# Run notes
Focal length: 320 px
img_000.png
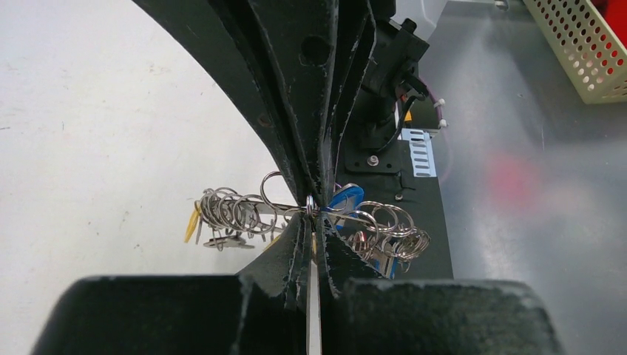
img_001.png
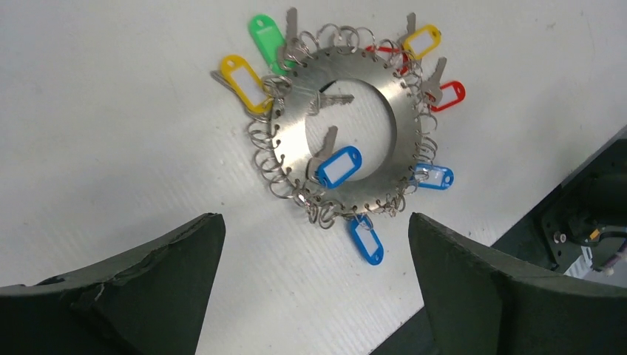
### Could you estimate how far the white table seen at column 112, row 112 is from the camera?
21.6cm

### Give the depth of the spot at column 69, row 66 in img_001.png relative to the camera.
20.8cm

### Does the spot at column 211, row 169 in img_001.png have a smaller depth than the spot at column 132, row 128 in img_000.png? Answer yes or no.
yes

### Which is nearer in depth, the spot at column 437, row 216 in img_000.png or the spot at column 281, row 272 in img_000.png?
the spot at column 281, row 272 in img_000.png

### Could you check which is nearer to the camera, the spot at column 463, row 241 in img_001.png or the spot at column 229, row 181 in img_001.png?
the spot at column 463, row 241 in img_001.png

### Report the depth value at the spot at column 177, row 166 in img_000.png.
38.3cm

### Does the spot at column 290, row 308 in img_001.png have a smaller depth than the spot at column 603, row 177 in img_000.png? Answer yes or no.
yes

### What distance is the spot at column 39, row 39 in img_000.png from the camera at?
45.1cm

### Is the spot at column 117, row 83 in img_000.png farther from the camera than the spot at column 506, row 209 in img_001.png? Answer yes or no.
yes

